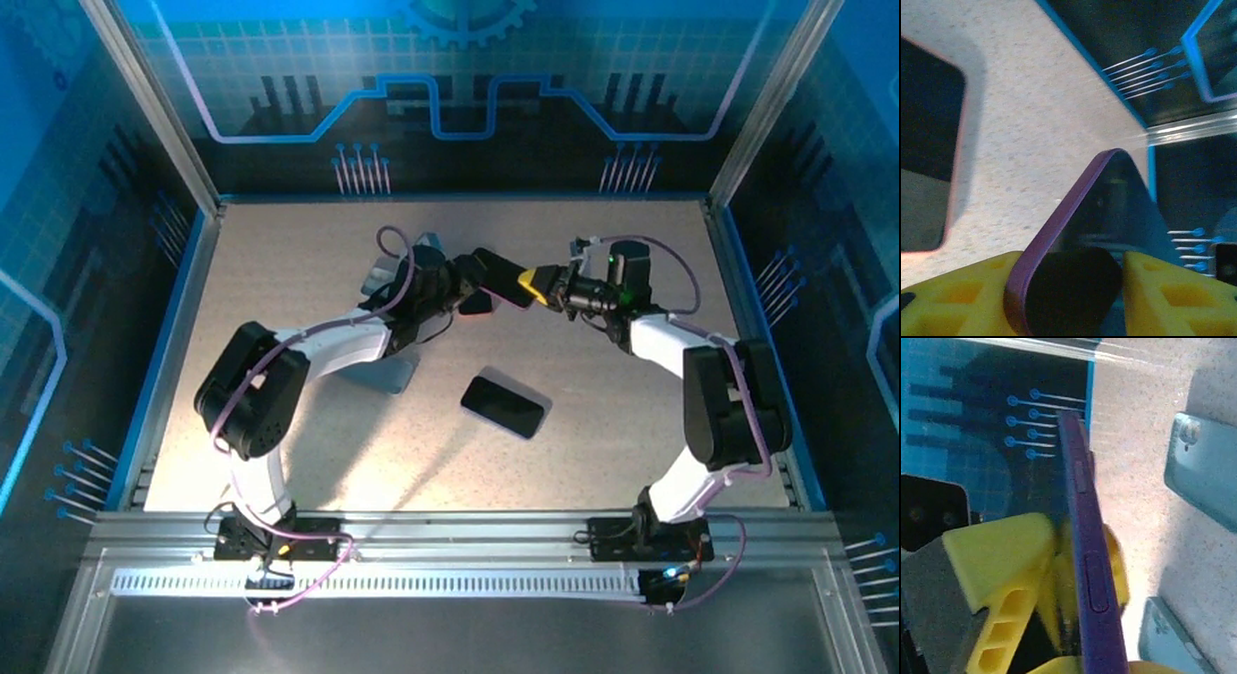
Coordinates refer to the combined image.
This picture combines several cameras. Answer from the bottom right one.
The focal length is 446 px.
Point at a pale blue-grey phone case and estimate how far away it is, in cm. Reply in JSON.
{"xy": [1219, 470], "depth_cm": 35.9}
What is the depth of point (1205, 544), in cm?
37.8
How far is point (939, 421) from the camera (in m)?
0.762
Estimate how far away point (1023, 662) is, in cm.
19.5
